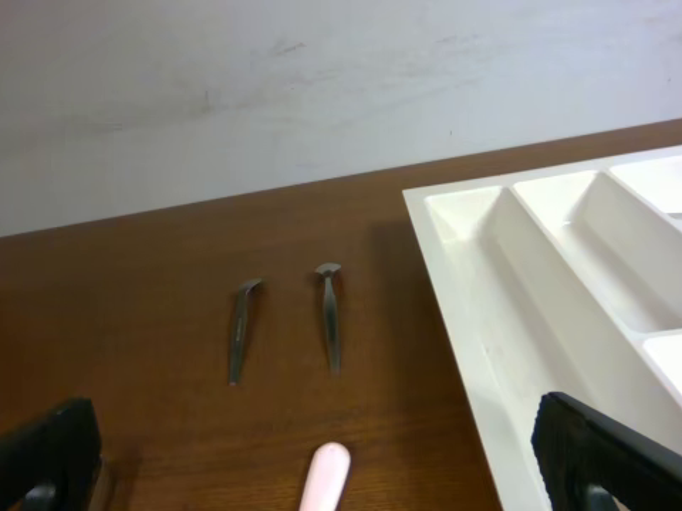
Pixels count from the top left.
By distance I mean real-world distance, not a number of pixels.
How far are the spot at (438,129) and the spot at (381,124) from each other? roughly 2.9 inches
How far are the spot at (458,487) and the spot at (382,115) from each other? roughly 17.7 inches
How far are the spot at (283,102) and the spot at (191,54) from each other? roughly 4.7 inches
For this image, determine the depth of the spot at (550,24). roughly 21.1 inches
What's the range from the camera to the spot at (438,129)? roughly 23.3 inches
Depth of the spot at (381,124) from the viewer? roughly 23.1 inches
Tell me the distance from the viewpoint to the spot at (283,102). roughly 22.3 inches
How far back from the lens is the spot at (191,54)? roughly 21.0 inches
